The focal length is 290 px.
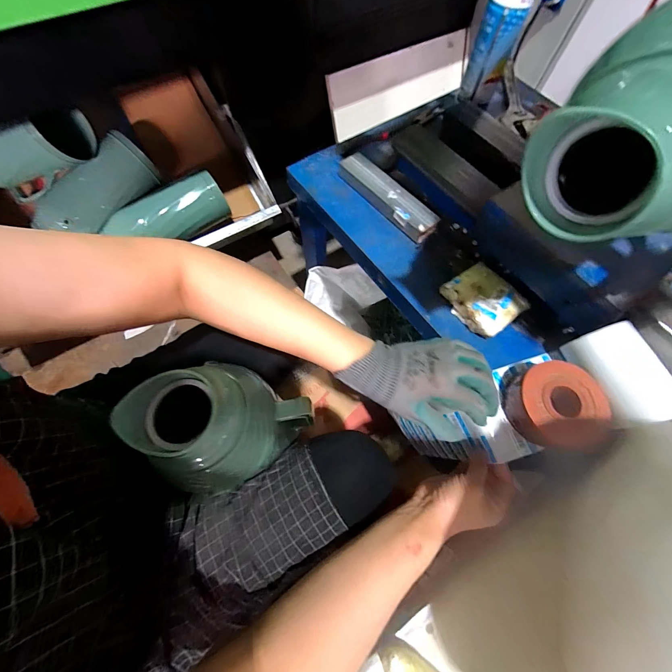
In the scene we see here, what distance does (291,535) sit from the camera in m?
0.359

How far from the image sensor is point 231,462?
293 mm

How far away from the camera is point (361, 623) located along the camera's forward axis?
0.952 ft

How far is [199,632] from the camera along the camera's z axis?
0.358 meters

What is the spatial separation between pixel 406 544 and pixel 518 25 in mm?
749

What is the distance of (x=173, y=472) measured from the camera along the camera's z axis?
275 mm

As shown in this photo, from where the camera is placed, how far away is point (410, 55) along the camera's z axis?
36.96 inches

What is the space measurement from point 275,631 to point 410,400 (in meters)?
0.258

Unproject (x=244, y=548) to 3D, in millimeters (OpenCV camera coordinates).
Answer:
(-110, 256, 358)

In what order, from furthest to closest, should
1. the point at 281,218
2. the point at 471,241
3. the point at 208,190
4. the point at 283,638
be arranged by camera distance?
the point at 281,218 → the point at 208,190 → the point at 471,241 → the point at 283,638

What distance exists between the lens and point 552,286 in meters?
0.373

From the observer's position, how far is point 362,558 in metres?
0.324

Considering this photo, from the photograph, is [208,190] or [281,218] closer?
[208,190]

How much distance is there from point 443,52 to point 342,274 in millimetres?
881

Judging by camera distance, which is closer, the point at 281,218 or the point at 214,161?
the point at 214,161

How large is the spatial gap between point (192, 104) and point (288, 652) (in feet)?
4.024

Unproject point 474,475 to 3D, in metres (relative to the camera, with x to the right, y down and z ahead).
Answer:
(0.175, 0.174, 0.371)

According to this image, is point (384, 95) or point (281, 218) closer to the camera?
point (384, 95)

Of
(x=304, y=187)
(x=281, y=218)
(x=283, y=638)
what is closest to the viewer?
(x=283, y=638)

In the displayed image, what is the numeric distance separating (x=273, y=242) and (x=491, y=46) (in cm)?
98.8

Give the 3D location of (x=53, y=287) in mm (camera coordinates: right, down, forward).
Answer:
(-197, -34, 206)

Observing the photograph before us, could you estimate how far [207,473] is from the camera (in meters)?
0.287

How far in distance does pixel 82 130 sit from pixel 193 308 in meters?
0.779
